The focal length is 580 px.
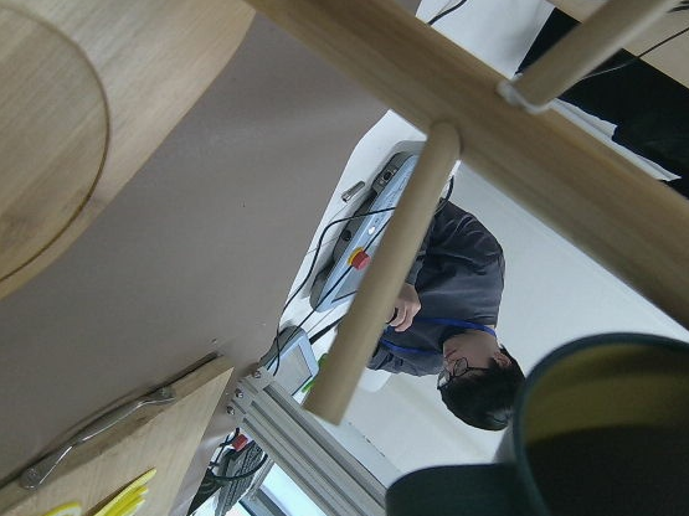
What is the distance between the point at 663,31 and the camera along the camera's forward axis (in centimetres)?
79.1

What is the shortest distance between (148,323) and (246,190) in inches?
4.16

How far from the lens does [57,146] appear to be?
0.210 m

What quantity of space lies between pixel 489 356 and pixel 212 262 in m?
1.241

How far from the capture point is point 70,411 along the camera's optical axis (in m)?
0.365

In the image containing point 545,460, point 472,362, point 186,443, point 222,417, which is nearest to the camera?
point 545,460

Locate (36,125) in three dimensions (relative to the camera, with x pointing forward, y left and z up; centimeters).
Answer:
(19.7, 10.4, 4.5)

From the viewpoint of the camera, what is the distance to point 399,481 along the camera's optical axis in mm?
134

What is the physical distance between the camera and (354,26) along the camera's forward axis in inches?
6.25

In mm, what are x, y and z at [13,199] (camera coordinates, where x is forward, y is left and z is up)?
(209, 119, 21)

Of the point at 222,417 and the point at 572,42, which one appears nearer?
the point at 572,42

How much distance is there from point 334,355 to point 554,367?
5.8 cm

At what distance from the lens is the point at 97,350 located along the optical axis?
34.1 cm

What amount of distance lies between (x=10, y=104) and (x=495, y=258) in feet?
4.645

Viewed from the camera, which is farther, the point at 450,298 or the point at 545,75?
the point at 450,298

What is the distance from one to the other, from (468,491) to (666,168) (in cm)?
138.5

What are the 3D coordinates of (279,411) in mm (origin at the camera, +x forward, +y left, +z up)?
(564, 63, -150)

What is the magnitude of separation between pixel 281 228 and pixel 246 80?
15.9 centimetres

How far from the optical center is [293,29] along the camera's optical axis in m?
0.170

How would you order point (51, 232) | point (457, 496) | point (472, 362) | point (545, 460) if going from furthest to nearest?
point (472, 362) → point (51, 232) → point (545, 460) → point (457, 496)

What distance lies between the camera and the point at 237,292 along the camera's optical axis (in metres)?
0.444

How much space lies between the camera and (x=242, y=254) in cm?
40.7

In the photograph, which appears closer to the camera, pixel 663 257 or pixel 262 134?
pixel 663 257
